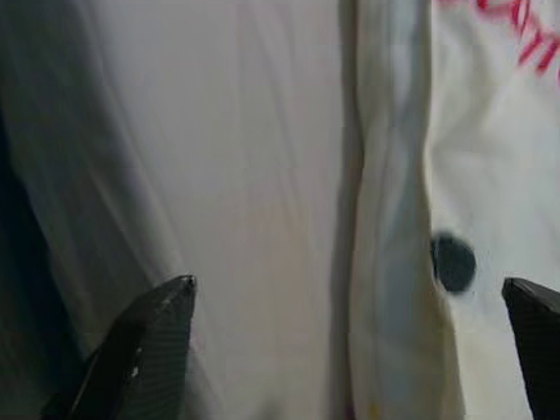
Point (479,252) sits 0.190 m from the camera.
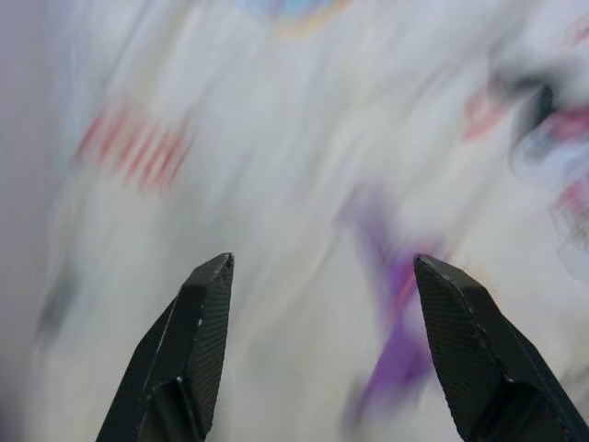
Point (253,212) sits 0.254 m from the camera.
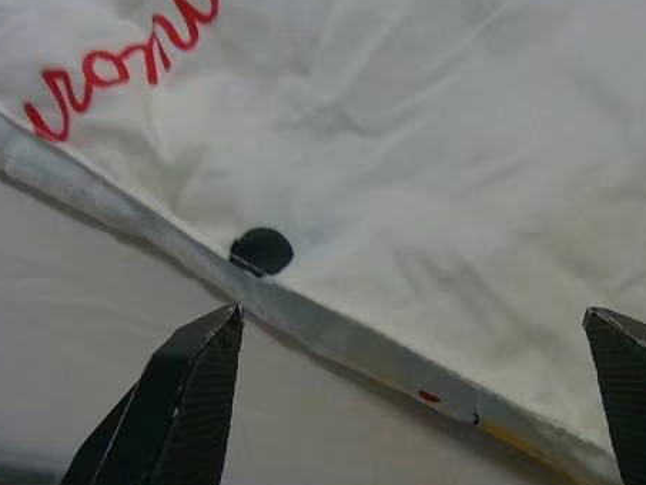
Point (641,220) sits 0.194 m from the camera.
